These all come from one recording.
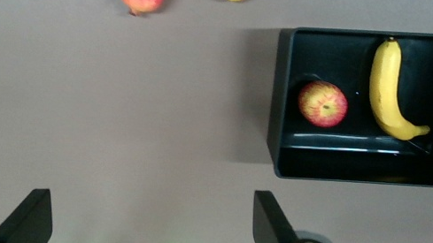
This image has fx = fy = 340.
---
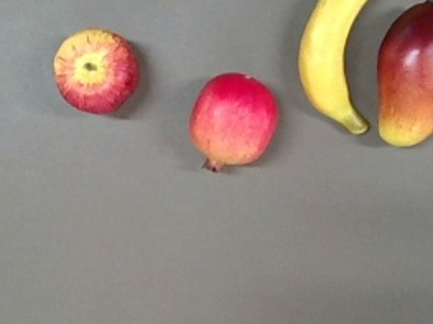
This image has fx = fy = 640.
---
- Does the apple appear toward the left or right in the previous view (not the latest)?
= right
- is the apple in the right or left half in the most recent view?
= left
